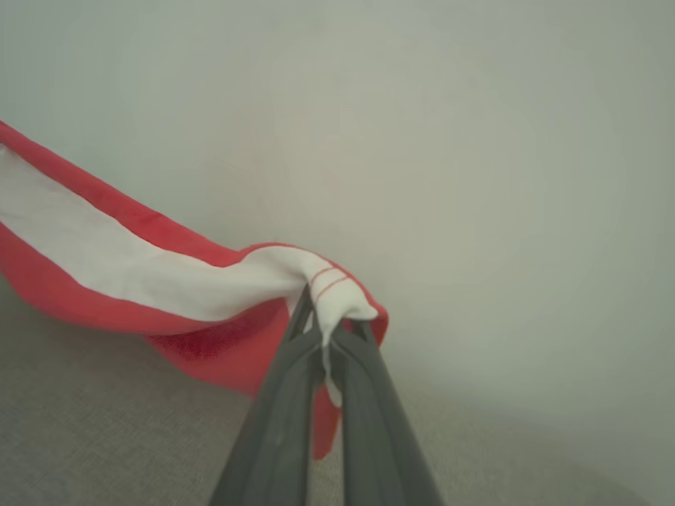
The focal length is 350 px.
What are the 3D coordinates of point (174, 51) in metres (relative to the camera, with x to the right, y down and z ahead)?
(-0.193, -0.239, 0.421)

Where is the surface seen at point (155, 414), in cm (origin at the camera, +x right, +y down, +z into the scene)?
(-11.4, 10.1, 20.6)

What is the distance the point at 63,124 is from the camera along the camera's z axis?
19.94 inches

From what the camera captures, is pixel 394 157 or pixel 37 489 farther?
pixel 394 157

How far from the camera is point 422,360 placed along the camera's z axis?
432 millimetres

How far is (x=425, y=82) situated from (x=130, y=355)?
0.351 meters

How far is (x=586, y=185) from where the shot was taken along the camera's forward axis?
32.3 centimetres

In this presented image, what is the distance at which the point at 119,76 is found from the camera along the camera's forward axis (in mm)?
454

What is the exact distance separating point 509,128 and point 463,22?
0.341ft

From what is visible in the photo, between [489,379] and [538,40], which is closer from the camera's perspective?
[538,40]

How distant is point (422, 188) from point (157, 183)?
0.359m

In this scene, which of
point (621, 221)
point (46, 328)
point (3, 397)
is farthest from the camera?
point (621, 221)

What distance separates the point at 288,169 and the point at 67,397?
0.306 meters

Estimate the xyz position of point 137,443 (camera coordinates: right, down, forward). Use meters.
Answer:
(-0.115, 0.110, 0.188)

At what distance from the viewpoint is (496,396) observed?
41.4cm

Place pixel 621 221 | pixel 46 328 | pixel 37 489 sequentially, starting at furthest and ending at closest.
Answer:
pixel 621 221, pixel 46 328, pixel 37 489

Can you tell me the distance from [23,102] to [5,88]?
44mm

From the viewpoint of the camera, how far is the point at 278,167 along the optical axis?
1.379 ft

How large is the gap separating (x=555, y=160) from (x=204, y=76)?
1.291 feet

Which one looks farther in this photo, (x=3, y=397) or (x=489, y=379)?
(x=489, y=379)

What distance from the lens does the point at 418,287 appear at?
1.335ft

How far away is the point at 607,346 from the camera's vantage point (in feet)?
1.168

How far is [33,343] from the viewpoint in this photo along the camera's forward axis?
22.0cm
